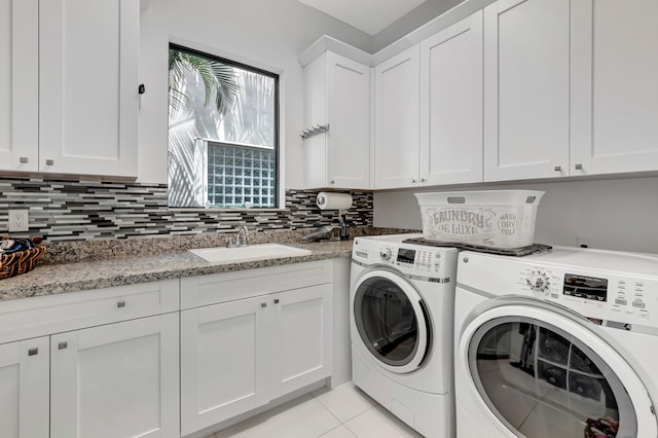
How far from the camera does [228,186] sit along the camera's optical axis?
2.25 m

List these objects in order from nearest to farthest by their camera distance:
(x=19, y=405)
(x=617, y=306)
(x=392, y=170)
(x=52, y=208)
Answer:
(x=617, y=306) < (x=19, y=405) < (x=52, y=208) < (x=392, y=170)

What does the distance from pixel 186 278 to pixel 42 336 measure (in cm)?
50

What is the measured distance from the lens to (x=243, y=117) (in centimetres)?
231

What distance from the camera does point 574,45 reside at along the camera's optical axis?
4.53 feet

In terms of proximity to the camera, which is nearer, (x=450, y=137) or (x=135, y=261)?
(x=135, y=261)

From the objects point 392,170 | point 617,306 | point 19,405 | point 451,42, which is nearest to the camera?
point 617,306

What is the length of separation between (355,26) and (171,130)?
189 centimetres

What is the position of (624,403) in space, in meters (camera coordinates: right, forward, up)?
(0.85, 0.85, -0.53)

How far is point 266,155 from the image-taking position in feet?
7.89

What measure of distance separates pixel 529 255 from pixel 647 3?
1114 millimetres

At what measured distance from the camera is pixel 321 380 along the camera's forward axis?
190cm

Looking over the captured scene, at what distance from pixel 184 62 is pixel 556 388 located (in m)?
2.66

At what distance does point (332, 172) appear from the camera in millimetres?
2225

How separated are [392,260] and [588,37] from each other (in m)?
1.35

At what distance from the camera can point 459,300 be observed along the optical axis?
1298 millimetres

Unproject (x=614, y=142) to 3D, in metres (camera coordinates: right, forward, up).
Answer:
(1.23, 1.28, 0.33)

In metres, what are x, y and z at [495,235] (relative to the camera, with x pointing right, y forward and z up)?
(0.77, 1.37, -0.08)

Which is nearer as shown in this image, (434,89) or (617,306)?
(617,306)

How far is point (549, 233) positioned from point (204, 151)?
2.31 m

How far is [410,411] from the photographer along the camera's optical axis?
4.92 feet

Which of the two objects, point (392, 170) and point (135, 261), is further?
point (392, 170)

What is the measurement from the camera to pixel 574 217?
5.40ft
